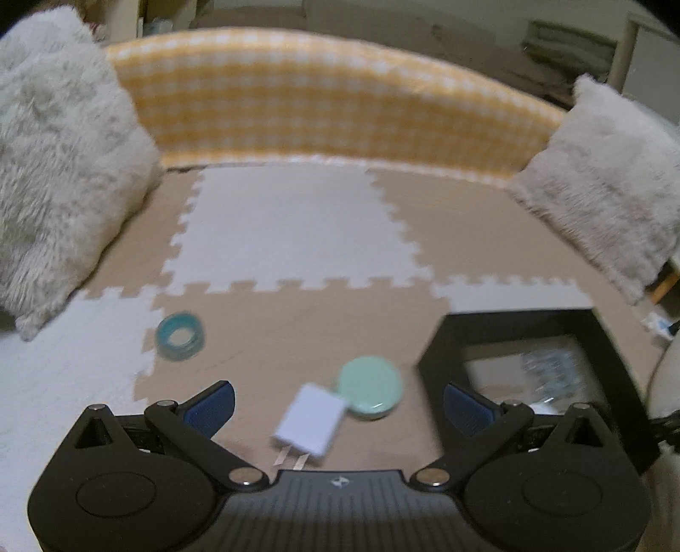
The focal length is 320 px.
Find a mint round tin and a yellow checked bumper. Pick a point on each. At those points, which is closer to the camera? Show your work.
Mint round tin: pixel (370, 393), depth ≈ 22.9 cm
Yellow checked bumper: pixel (323, 102), depth ≈ 41.0 cm
Depths: 22.9 < 41.0
Closer to the camera: mint round tin
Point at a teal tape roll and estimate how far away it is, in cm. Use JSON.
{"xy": [181, 336], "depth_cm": 25.1}
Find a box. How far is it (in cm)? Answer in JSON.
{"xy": [519, 316], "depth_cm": 23.9}
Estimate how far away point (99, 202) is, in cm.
25.8
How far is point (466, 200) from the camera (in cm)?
51.1
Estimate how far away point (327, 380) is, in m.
0.247
